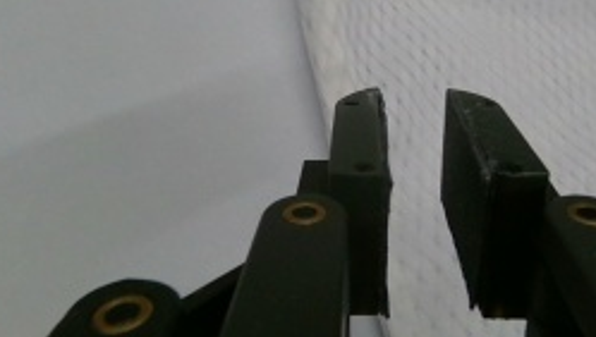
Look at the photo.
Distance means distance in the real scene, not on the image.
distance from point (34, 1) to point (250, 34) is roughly 85 millimetres
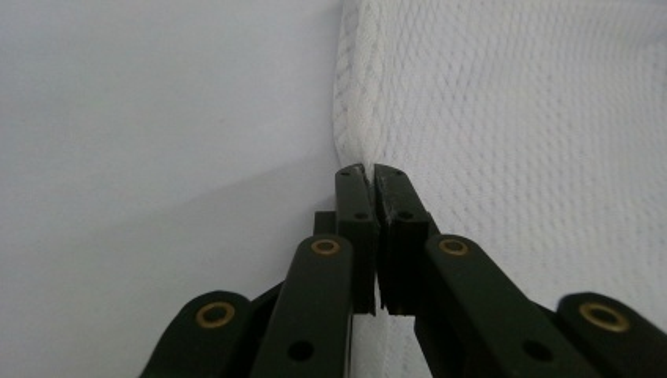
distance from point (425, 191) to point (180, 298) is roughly 113 millimetres
